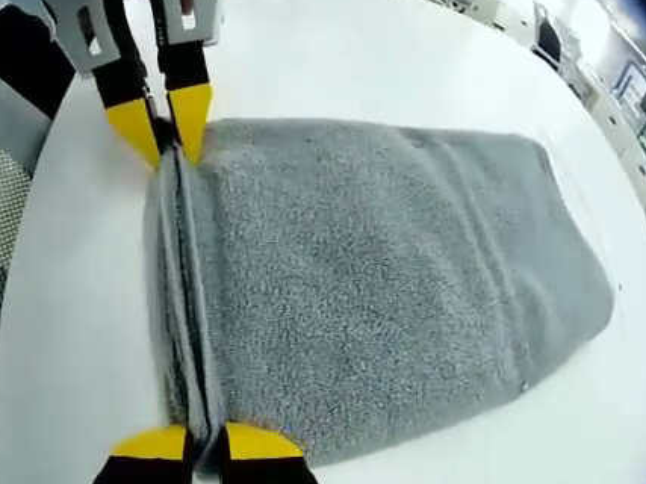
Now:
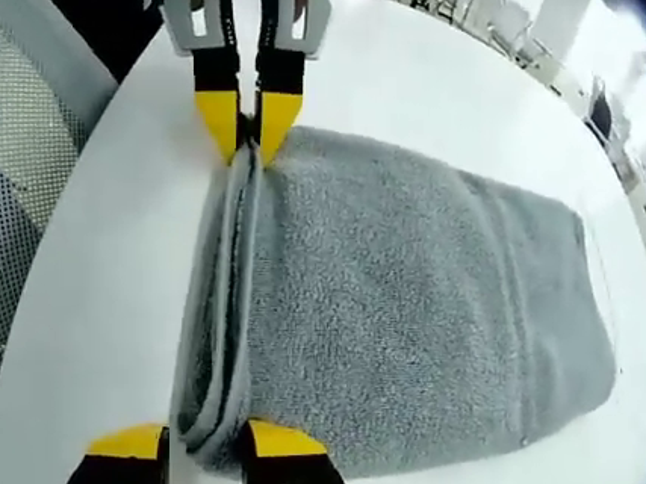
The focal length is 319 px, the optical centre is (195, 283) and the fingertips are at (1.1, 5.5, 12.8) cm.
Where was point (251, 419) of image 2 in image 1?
[226, 421]
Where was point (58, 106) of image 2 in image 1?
[0, 154]
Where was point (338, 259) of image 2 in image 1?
[281, 247]
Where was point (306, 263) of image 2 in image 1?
[248, 259]
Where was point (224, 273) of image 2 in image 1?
[176, 282]
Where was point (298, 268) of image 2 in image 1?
[241, 265]
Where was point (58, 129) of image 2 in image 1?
[4, 175]
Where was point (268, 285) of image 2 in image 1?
[218, 287]
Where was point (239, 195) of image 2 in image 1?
[176, 202]
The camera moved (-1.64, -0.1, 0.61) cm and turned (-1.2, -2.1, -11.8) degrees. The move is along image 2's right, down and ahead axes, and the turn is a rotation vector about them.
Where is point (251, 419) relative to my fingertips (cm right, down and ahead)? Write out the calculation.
In image 1: (226, 421)
Lens distortion: too large to triangulate
Estimated depth ≈ 11.2 cm
Right of the camera ≈ 2.1 cm
Down from the camera ≈ 5.2 cm
Offset = (right, down, depth) − fingertips = (2.1, 5.2, 11.2) − (1.1, 5.5, 12.8) = (1.0, -0.3, -1.6) cm
Between the fingers? yes
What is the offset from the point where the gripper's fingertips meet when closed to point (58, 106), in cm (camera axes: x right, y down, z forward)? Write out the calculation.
In image 1: (0, 154)
Lens distortion: too large to triangulate
Estimated depth ≈ 19.4 cm
Right of the camera ≈ -10.1 cm
Down from the camera ≈ -13.1 cm
Offset = (right, down, depth) − fingertips = (-10.1, -13.1, 19.4) − (1.1, 5.5, 12.8) = (-11.2, -18.6, 6.6) cm
Between the fingers? no
